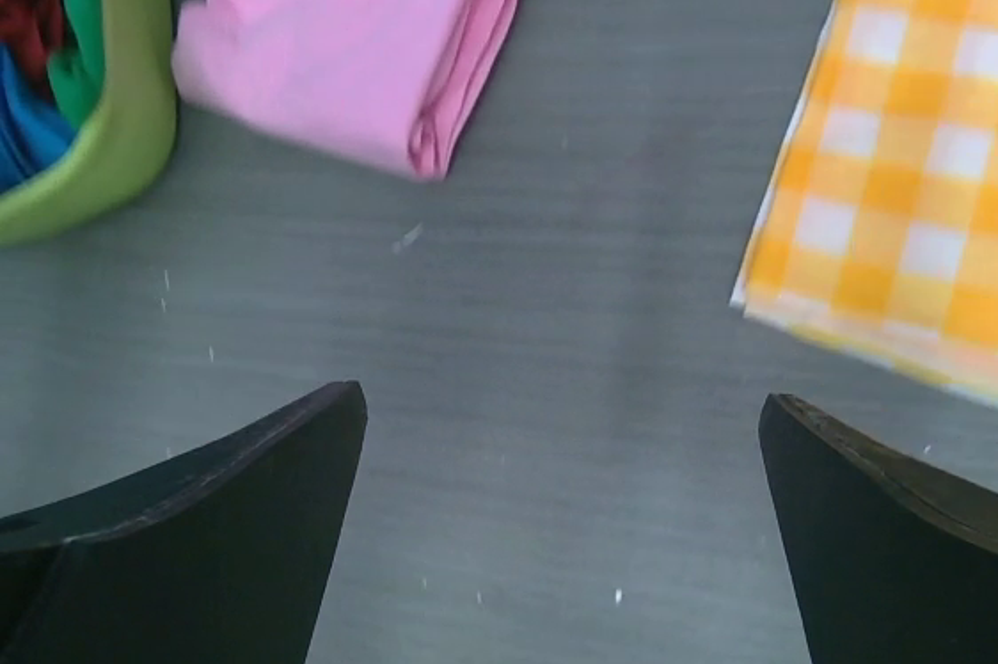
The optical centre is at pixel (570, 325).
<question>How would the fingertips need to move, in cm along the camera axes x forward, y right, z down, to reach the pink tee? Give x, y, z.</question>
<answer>25.7, -13.0, -19.0</answer>
